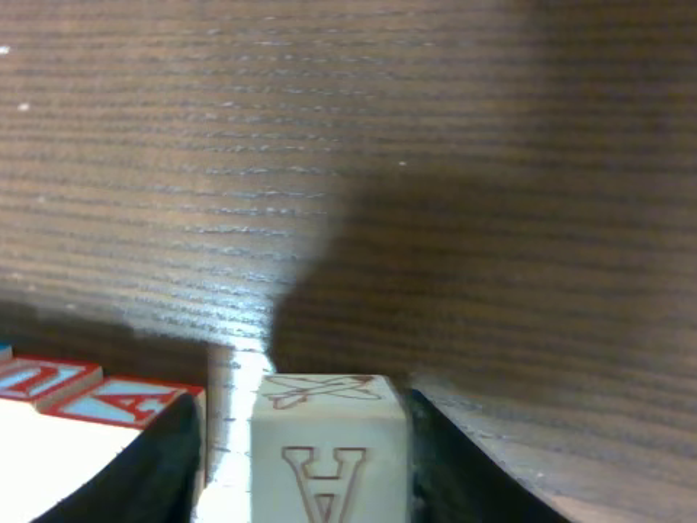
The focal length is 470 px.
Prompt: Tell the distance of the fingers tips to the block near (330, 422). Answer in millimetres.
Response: about 15 millimetres

